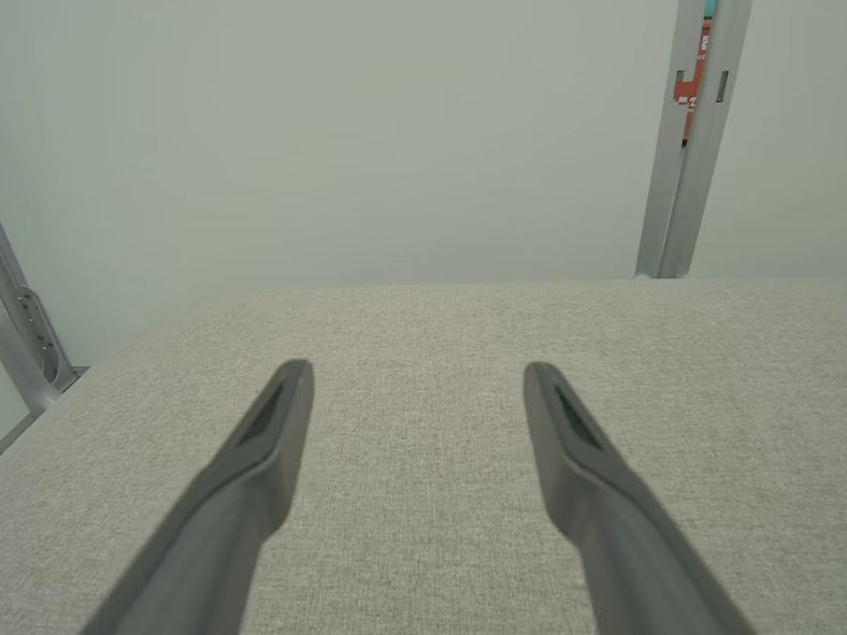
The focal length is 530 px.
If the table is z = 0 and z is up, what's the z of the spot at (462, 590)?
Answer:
0.0 centimetres
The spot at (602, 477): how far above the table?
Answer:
13.8 centimetres
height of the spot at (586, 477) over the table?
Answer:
13.8 centimetres
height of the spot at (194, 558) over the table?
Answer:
14.4 centimetres
